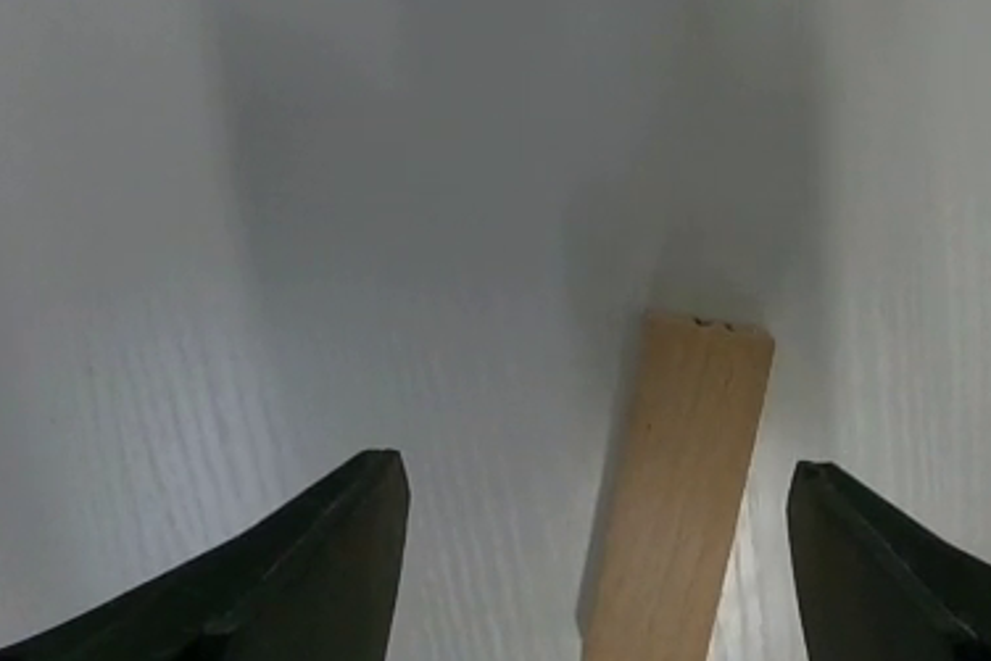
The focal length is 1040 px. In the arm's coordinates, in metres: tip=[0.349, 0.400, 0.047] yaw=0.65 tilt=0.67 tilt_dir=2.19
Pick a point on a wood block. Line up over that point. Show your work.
Wood block: at (702, 380)
Where the gripper would land: (583, 392)
Error right in the image ≈ 0.023 m
Error up in the image ≈ 0.005 m
Image right, in the arm's axes = (cos(yaw), sin(yaw)) = (cos(0.65), sin(0.65)) = (0.796, 0.605)
Image up, in the arm's axes = (-sin(yaw), cos(yaw)) = (-0.605, 0.796)
Move = error right × image right + error up × image up = 0.023 × (0.796, 0.605) + 0.005 × (-0.605, 0.796) = (0.015, 0.018) m
Target = tip + move = (0.349, 0.400) + (0.015, 0.018) = (0.364, 0.418) m
Length of the move = √(0.015² + 0.018²) = 0.023 m
Already lined up (within 0.02 m)? 0.023 ≥ 0.02, so no
